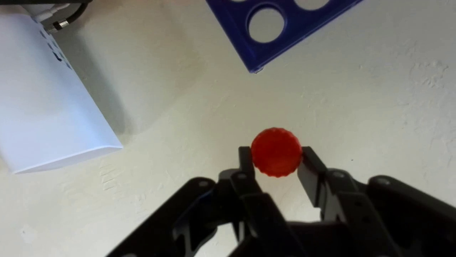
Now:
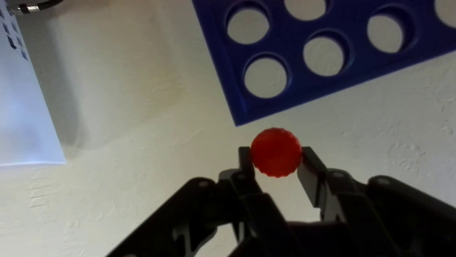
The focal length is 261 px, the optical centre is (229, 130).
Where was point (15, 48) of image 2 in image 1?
[61, 60]
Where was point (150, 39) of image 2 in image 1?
[164, 24]
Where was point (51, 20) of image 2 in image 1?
[79, 31]
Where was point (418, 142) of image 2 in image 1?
[439, 58]
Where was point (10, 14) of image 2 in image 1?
[48, 33]
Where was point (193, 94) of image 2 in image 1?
[213, 64]
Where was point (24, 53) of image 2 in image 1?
[67, 63]
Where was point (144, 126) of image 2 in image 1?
[177, 103]
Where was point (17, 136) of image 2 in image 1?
[82, 129]
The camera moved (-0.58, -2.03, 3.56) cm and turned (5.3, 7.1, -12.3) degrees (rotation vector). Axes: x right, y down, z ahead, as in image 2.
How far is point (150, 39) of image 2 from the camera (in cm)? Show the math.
In image 1: (164, 24)
Lens distortion: small
Corrected for the turn = (164, 24) rotated by (-5.3, -7.1, 12.3) degrees = (154, 33)
Shift in y = 33 - 39 = -6 px, too small to triangulate
Depth by eye ≈ 34.9 cm
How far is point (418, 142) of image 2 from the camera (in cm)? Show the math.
In image 1: (439, 58)
Lens distortion: small
Corrected for the turn = (439, 58) rotated by (-5.3, -7.1, 12.3) degrees = (395, 126)
Shift in x = 395 - 418 = -23 px
Pixels from centre = 395 - 229 = 166 px
Depth = (focal length · move right - pixels from centre · move ahead) / shift = (261 · (-0.58) - 166 · 3.56) / (-23) = (-151.38 - 590.96) / (-23) = -742.34 / (-23) = 32.3 cm
